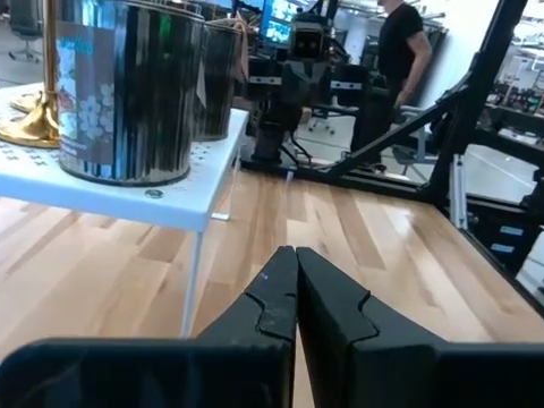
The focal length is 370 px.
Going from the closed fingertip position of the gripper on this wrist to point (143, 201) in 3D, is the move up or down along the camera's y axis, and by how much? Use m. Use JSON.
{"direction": "up", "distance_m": 0.022}

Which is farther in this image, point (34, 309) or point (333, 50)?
point (333, 50)

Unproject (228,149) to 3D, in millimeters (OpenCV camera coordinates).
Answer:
(-36, -45, 302)

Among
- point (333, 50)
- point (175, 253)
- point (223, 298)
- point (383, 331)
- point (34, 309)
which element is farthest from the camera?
point (333, 50)

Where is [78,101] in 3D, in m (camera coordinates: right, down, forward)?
(-0.097, -0.051, 0.181)

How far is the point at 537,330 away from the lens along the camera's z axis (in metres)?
0.421

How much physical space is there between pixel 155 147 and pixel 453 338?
1.158 feet

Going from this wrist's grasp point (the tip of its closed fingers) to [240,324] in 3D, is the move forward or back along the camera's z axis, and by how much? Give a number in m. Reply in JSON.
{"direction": "back", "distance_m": 0.047}

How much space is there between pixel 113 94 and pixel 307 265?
140 mm

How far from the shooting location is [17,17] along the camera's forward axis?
191.17 inches

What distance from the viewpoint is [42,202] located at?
187 mm

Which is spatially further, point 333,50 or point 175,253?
point 333,50

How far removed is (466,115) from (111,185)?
2.413 feet

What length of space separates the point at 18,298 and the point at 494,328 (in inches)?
19.02

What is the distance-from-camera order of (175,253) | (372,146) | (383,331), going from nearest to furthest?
(383,331) → (175,253) → (372,146)

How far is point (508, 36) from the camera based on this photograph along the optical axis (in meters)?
0.671

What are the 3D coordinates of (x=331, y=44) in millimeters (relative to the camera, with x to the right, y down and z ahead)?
(92, -247, 573)

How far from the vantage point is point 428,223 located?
68.0cm

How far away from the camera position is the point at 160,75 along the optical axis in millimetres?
183

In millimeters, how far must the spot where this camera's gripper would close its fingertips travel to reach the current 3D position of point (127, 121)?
124

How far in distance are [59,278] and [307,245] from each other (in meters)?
0.299

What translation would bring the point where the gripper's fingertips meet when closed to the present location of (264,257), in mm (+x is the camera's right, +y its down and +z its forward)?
(-16, 46, 341)

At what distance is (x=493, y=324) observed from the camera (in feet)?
1.365

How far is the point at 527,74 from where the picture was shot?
3651 millimetres

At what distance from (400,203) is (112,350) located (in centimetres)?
77.9

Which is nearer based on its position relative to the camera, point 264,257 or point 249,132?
point 264,257

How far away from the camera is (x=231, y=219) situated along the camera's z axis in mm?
534
